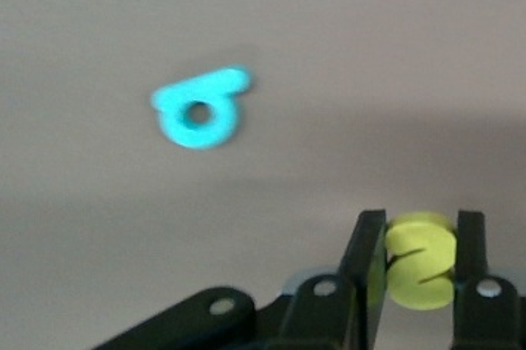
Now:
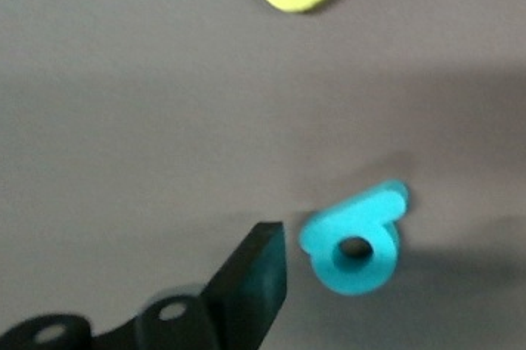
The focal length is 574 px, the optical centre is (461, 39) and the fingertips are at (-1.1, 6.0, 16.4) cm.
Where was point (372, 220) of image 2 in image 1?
[216, 90]
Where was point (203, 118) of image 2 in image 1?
out of view
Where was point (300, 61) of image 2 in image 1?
out of view
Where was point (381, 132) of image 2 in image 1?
[235, 26]
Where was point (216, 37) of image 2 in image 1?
out of view
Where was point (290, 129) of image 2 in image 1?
[159, 13]
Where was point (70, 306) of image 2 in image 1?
out of view
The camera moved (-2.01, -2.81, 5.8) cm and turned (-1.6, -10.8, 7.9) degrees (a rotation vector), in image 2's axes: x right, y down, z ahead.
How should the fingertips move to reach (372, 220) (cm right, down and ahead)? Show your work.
Match in image 1: (216, 90)
Lens distortion: small
Corrected for the turn = (216, 90) rotated by (1.6, 10.8, -7.9) degrees = (343, 95)
Parallax in y = 95 - 220 = -125 px
Pixels from centre = 95 - 39 = 56 px
Depth = (focal length · move down - pixels from centre · move ahead) / parallax = (574 · (-2.81) - 56 · 5.8) / (-125) = (-1612.94 - 324.8) / (-125) = -1937.74 / (-125) = 15.5 cm
Right of the camera = (x - centre x) · depth / focal length = (372 - 461) · 15.5 / 574 = -2.4 cm
Down from the camera = (y - centre y) · depth / focal length = (220 - 39) · 15.5 / 574 = 4.9 cm
From the fingertips = (right, down, depth) - fingertips = (-2.4, 4.9, 15.5) - (-1.1, 6.0, 16.4) = (-1.3, -1.1, -0.9) cm
Between the fingers? maybe
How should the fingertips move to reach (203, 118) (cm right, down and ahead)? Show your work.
Match in image 1: out of view, so can't triangulate
Estimated depth ≈ 16.2 cm
Right of the camera = (x - centre x) · depth / focal length = (203 - 461) · 16.2 / 574 = -7.3 cm
Down from the camera = (y - centre y) · depth / focal length = (118 - 39) · 16.2 / 574 = 2.2 cm
From the fingertips = (right, down, depth) - fingertips = (-7.3, 2.2, 16.2) - (-1.1, 6.0, 16.4) = (-6.2, -3.8, -0.2) cm
Between the fingers? no
